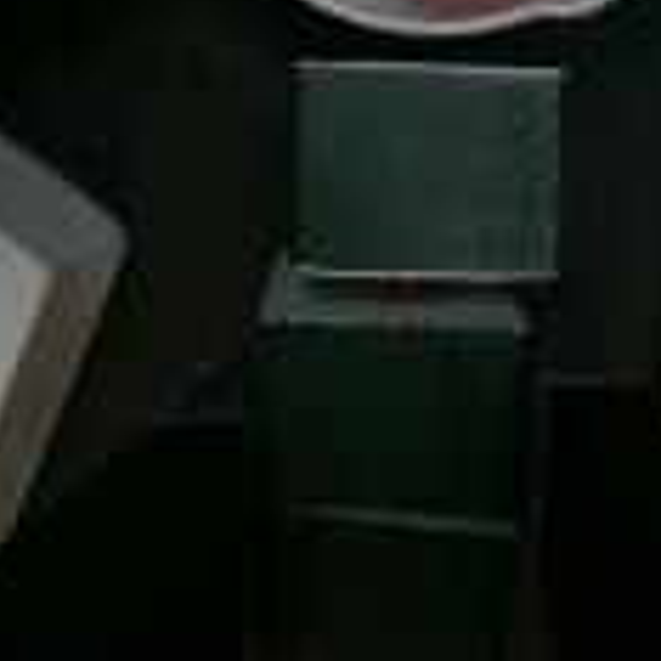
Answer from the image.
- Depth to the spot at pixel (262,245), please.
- 7.5 inches.
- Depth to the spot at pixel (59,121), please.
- 7.6 inches.
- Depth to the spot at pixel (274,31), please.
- 7.2 inches.
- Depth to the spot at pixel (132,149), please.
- 7.6 inches.
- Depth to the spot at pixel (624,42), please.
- 6.9 inches.
